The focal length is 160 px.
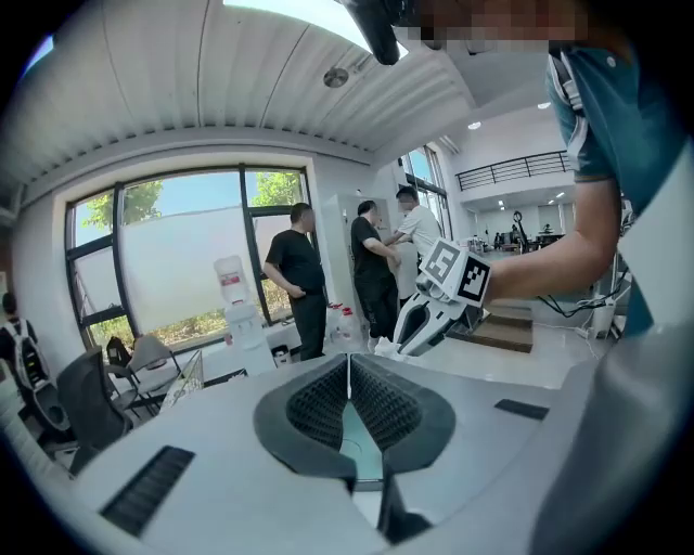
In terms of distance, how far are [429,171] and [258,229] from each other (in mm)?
6968

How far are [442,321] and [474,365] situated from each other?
2.016 m

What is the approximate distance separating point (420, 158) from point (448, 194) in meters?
2.301

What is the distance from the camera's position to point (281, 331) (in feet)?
6.826

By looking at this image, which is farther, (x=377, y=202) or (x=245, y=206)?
(x=377, y=202)

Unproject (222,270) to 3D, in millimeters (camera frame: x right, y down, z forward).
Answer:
(-1340, -59, 1506)

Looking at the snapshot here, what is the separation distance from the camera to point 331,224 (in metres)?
2.400

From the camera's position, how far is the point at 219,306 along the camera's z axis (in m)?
2.006

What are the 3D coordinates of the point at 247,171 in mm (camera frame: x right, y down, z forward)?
(-1600, -1669, 2117)

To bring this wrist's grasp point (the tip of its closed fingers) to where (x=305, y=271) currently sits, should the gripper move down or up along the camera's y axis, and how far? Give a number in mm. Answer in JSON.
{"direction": "up", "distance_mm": 93}

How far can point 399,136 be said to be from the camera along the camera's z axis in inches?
96.09

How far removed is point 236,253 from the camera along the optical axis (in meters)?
2.139

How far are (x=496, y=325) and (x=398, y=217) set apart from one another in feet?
9.926

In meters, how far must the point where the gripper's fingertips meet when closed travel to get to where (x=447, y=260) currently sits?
0.174

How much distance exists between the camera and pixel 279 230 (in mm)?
2475

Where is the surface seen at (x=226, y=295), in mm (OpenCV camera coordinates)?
(-1318, 212, 1528)

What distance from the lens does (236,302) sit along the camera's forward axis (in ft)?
5.170

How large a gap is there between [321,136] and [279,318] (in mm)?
3146

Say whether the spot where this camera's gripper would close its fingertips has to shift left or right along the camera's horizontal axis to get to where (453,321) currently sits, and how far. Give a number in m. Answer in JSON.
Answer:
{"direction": "right", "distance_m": 0.147}

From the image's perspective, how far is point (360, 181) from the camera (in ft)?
9.952

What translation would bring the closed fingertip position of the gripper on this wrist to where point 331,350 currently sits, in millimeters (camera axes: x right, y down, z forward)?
(-254, 1056, 2180)

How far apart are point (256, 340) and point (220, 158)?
254.8 cm

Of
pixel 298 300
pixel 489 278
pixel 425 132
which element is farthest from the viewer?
pixel 425 132

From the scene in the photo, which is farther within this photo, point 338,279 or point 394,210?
point 394,210

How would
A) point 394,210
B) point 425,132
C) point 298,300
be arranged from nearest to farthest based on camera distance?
point 298,300, point 425,132, point 394,210

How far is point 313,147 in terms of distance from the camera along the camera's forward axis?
7.477ft

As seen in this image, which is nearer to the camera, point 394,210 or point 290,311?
point 290,311
